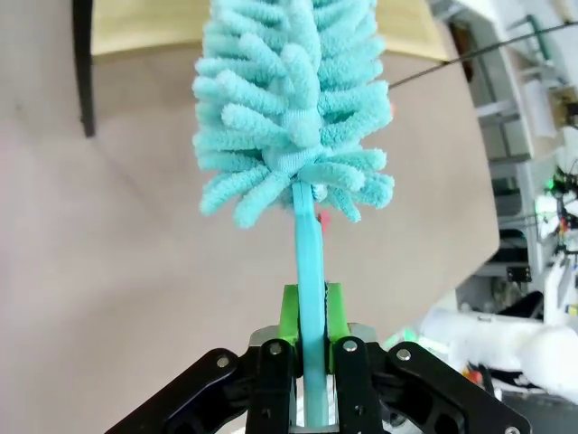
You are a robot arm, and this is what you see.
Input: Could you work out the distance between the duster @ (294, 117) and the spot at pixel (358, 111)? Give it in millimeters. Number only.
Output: 27
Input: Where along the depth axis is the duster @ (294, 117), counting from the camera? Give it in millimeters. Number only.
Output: 112
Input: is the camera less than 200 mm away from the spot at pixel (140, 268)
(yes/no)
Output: no
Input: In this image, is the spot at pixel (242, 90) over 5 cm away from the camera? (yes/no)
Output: yes
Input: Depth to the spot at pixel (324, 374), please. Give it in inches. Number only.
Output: 4
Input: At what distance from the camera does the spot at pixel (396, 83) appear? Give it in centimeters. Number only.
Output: 53
